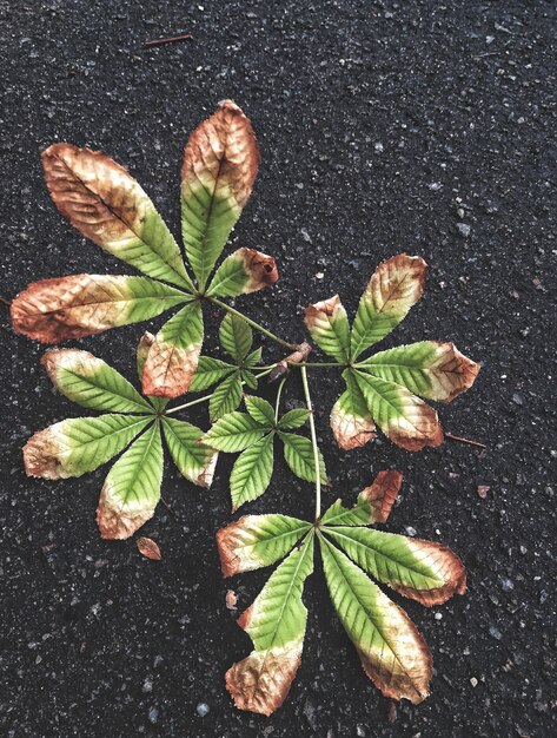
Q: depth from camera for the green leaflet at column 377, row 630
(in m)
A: 0.686 m
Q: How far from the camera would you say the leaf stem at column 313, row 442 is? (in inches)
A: 29.8 in
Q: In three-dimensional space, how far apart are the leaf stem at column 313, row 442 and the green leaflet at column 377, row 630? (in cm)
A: 14.2 cm
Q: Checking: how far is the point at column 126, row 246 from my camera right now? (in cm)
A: 64.2 cm
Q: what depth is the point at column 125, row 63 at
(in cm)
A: 94.3 cm
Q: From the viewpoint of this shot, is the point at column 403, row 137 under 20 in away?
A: no
